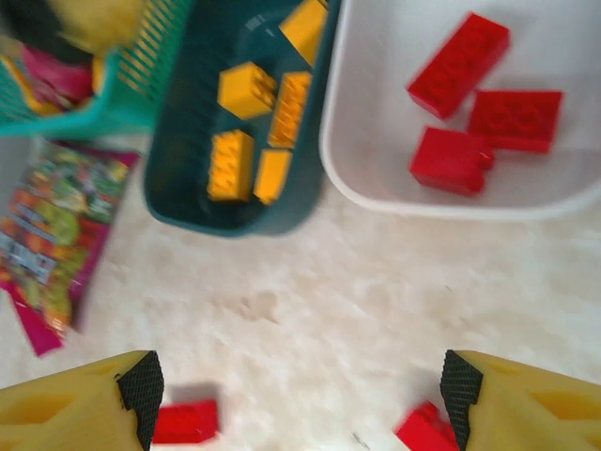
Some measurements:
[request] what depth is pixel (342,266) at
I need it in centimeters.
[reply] 28.9 centimeters
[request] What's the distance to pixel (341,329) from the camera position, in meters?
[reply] 0.280 meters
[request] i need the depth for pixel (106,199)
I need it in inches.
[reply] 17.2 inches
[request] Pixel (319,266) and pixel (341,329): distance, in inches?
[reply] 2.0 inches
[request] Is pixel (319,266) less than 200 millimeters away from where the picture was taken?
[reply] no
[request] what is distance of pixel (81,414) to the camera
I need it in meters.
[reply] 0.062 meters
